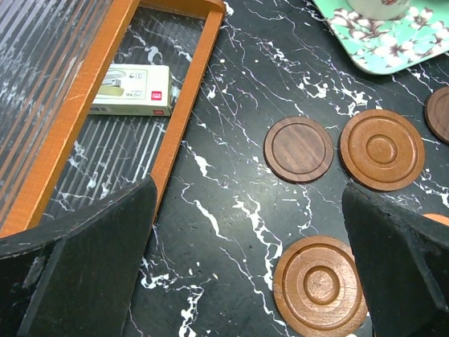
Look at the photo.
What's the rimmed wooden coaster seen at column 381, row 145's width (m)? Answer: 0.110 m.
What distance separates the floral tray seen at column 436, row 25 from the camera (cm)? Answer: 47.6 cm.
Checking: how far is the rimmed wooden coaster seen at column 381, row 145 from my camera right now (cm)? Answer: 40.6 cm.
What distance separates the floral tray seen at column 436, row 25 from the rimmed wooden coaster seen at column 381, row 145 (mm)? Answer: 230 mm.
